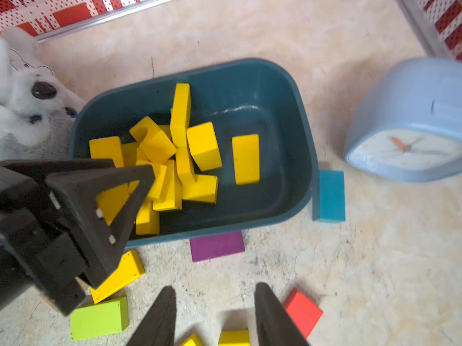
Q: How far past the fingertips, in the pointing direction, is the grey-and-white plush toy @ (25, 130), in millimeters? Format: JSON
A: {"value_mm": 152}
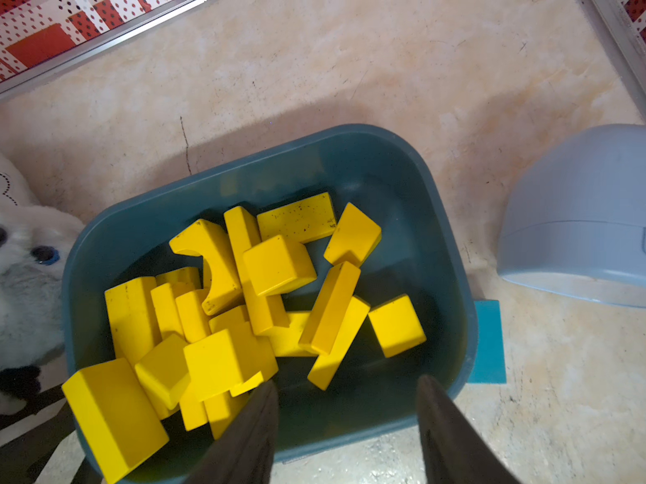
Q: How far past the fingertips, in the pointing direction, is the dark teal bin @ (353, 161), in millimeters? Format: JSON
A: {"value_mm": 138}
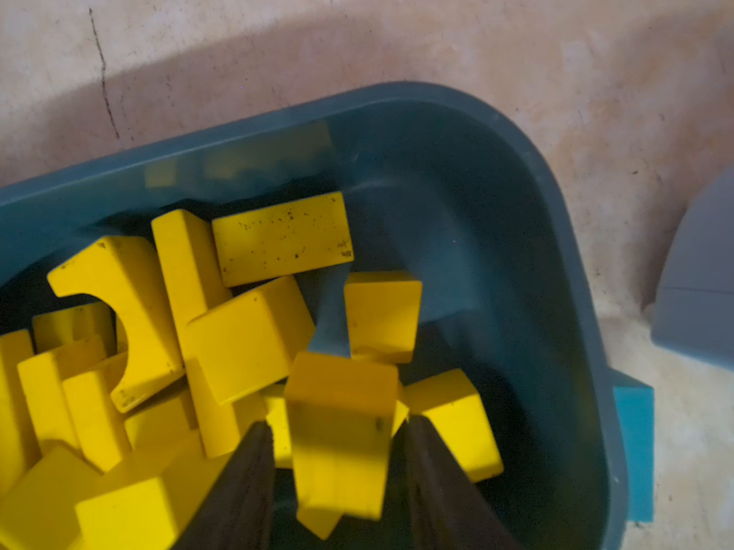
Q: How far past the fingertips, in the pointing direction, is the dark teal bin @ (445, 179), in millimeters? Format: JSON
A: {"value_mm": 94}
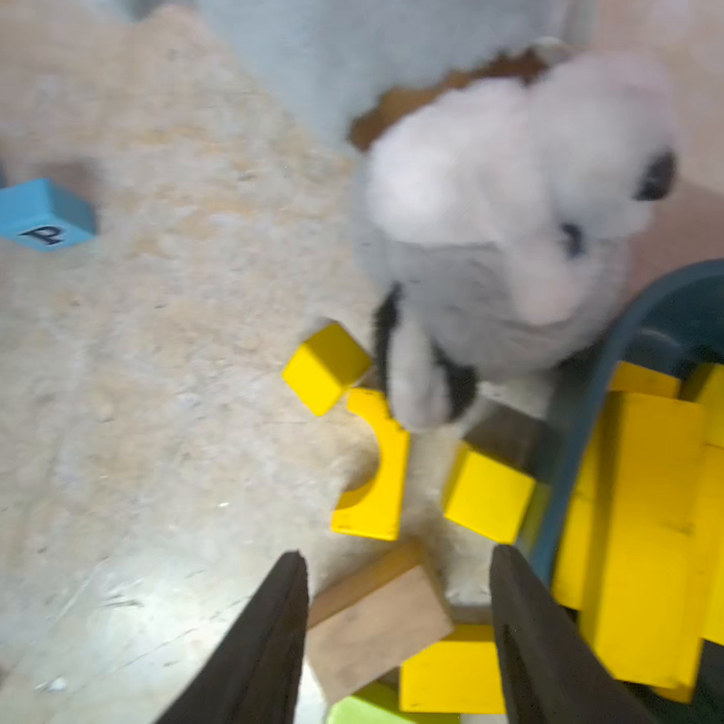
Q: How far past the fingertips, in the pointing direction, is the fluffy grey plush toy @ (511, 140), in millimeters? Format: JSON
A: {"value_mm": 71}
